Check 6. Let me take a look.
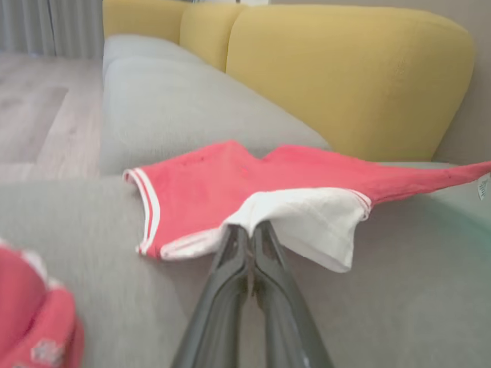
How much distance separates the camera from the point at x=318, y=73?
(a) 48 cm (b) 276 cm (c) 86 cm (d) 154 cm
c

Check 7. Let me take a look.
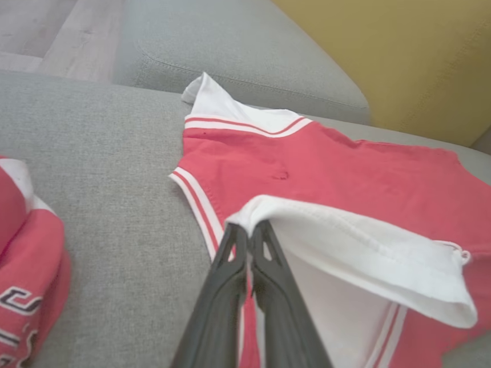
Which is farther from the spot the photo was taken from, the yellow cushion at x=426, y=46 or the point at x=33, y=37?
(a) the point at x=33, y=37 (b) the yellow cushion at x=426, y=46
a

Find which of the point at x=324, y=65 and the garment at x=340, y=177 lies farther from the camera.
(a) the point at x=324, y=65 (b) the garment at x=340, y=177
a

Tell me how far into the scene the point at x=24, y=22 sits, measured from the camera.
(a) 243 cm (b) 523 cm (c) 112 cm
c

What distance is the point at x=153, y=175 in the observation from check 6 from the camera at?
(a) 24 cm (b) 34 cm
b

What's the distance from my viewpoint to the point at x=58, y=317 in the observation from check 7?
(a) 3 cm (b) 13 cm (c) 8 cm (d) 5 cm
b

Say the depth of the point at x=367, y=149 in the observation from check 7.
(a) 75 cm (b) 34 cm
b

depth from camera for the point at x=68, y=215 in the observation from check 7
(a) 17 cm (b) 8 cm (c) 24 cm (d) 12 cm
a

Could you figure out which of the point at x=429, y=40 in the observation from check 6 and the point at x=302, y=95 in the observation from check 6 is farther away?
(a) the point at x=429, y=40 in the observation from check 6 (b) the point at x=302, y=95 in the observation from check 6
b

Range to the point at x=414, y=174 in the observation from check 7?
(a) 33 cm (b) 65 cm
a

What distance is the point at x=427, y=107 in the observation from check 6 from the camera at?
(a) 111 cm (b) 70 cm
b

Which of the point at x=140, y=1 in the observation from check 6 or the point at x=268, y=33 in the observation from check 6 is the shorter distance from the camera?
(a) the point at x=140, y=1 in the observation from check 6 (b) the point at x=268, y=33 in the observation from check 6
b

